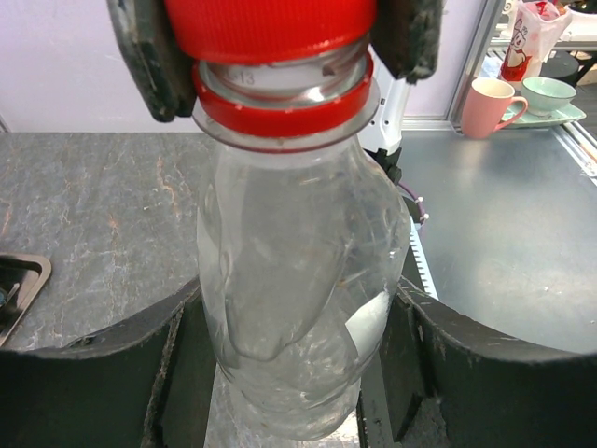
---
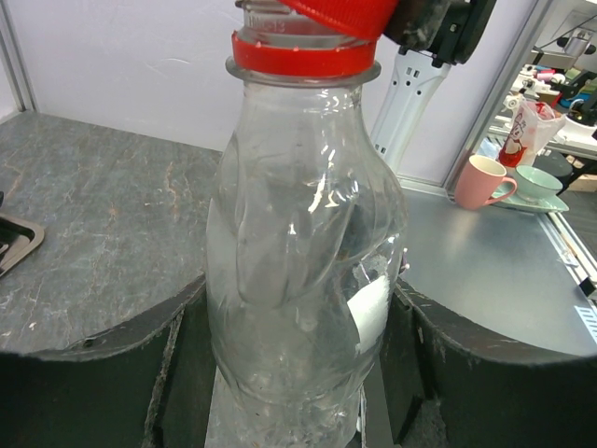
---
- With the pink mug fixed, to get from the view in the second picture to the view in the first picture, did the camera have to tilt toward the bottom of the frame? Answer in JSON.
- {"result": "yes"}
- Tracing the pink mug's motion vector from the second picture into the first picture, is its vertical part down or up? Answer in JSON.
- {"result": "up"}
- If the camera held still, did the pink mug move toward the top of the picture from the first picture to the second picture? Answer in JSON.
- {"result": "no"}
